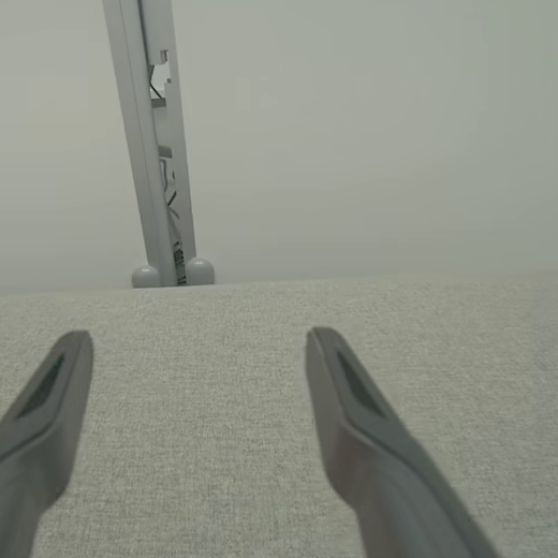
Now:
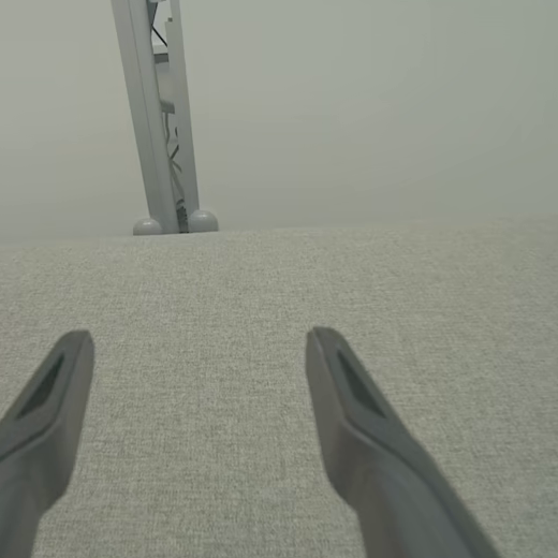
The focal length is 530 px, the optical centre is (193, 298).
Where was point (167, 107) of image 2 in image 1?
[165, 152]
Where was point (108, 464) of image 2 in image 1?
[110, 524]
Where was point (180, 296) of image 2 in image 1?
[179, 354]
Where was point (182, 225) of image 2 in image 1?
[180, 271]
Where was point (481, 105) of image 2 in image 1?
[465, 160]
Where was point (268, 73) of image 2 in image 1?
[262, 130]
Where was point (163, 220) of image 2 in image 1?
[161, 266]
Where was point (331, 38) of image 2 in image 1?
[321, 98]
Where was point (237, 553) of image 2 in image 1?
out of view
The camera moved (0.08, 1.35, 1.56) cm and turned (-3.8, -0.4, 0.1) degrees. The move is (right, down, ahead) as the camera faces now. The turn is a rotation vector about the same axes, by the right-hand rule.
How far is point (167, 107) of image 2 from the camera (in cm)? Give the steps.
In image 1: (165, 152)
Lens distortion: small
With the camera's turn undone = (165, 152) rotated by (3.8, 0.4, -0.1) degrees = (168, 114)
Shift in y = 114 - 107 = 7 px, too small to triangulate
Estimated depth ≈ 63.3 cm
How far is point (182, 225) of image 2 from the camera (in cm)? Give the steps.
In image 1: (180, 271)
Lens distortion: small
With the camera's turn undone = (180, 271) rotated by (3.8, 0.4, -0.1) degrees = (184, 236)
Shift in y = 236 - 225 = 11 px
Pixels from centre = 236 - 298 = -62 px
Depth = (focal length × move down - pixels from centre × move ahead) / shift = (530 × 1.35 - (-62) × 1.56) / 11 = (715.5 - (-96.72)) / 11 = 812.22 / 11 = 73.8 cm
